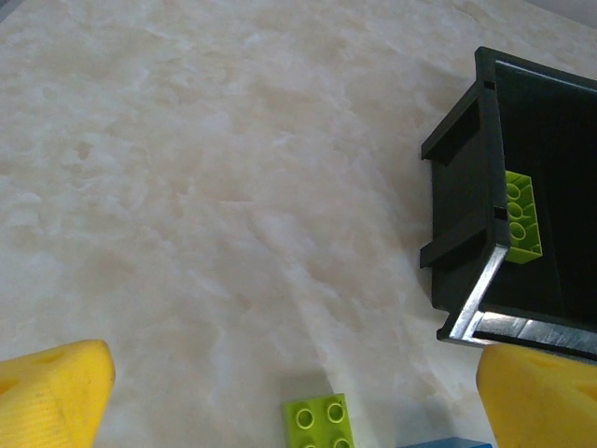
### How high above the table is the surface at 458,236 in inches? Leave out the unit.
1.9

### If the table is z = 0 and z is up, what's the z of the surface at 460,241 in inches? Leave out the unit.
2.0

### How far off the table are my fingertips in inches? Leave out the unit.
4.9

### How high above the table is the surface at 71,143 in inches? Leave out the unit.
0.0

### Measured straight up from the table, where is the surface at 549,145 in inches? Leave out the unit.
0.9

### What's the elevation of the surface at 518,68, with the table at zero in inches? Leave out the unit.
2.9

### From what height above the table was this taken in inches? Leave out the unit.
8.7

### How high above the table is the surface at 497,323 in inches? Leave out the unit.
1.6

